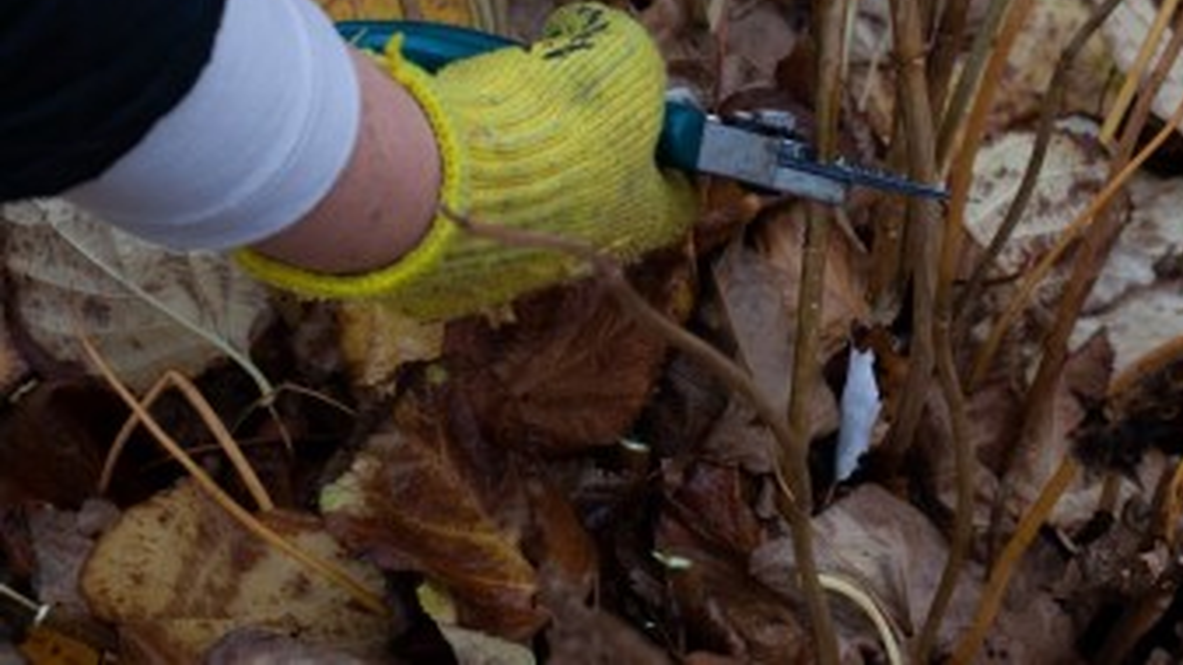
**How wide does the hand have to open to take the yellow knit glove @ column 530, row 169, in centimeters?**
9.3 centimeters.

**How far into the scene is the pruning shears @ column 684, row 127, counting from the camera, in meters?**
0.894 meters.

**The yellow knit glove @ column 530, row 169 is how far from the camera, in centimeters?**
85.4 centimeters.

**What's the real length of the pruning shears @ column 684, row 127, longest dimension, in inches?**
7.9 inches.

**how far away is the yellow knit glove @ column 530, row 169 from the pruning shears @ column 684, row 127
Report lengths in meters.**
0.061 meters.

